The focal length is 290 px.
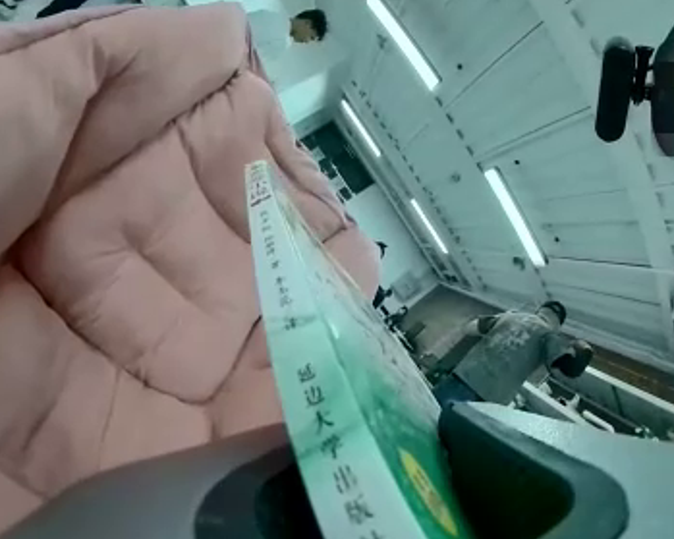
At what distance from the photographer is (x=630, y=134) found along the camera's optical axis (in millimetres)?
1431

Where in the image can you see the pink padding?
[20,277]

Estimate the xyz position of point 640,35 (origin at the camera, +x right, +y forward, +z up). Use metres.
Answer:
(1.872, 0.909, 1.595)

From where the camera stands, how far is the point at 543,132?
2.330 meters

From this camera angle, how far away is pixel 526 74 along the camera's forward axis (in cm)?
207.4

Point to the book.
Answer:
[348,431]

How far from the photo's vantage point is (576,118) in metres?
1.860

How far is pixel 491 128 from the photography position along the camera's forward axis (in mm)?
3042

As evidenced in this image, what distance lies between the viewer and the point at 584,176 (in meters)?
2.155

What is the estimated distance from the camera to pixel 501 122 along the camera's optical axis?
2831 mm

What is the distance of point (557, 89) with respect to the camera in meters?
1.870
